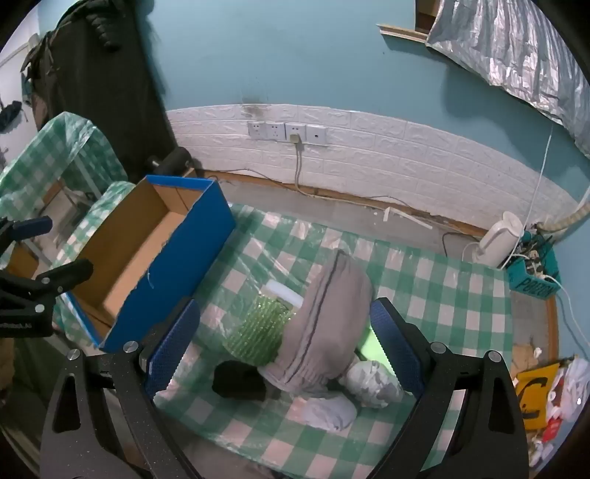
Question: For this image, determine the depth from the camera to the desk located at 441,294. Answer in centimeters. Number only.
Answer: 32.1

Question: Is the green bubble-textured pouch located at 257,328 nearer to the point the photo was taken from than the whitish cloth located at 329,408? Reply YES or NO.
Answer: NO

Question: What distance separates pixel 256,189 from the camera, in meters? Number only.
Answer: 1.109

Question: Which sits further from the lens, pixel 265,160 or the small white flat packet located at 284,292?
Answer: pixel 265,160

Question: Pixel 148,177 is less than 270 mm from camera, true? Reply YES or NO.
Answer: NO

